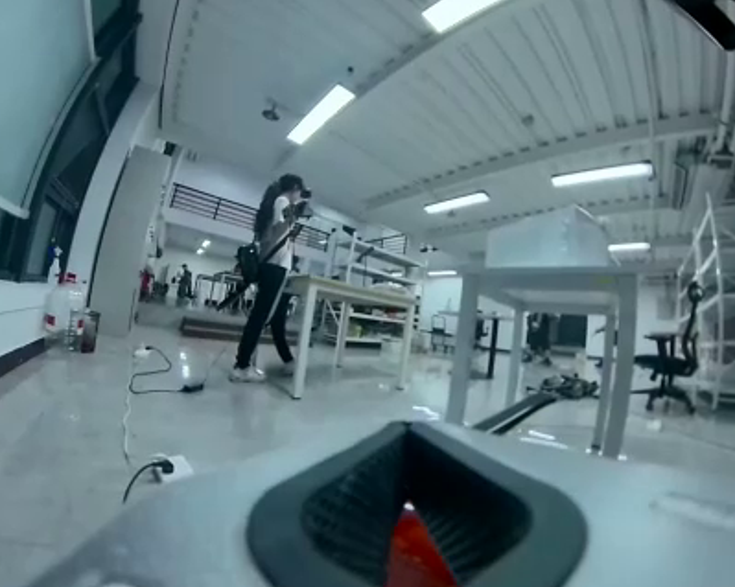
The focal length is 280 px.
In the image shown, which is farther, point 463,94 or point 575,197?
point 575,197

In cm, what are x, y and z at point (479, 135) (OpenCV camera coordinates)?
(124.5, -180.4, 273.4)

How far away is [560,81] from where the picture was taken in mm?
1728

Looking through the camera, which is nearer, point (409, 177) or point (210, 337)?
point (210, 337)

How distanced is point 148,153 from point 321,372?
102.56 inches

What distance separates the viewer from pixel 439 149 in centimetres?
316.1

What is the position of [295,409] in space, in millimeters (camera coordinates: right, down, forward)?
(-374, 596, 1368)

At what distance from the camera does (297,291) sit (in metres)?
1.788

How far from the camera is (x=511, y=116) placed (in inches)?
92.01

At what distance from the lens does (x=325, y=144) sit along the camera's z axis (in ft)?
11.110

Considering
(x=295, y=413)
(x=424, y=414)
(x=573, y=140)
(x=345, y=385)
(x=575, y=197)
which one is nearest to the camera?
(x=295, y=413)

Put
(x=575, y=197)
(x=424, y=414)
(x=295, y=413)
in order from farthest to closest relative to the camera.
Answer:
(x=575, y=197) → (x=424, y=414) → (x=295, y=413)

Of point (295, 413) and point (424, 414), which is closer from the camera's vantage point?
point (295, 413)

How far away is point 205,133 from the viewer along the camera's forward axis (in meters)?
3.290

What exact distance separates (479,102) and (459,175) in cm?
127.3

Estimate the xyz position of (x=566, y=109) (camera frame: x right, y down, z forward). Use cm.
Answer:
(189.7, -180.6, 200.2)

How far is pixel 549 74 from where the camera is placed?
5.567 feet

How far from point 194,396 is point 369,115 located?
3.014 meters

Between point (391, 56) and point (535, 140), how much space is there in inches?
72.49

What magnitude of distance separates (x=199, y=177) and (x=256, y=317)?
450.8 cm

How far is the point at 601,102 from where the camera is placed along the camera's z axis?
1744 mm

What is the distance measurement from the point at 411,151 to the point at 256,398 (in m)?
3.257

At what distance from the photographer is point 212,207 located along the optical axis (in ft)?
15.834
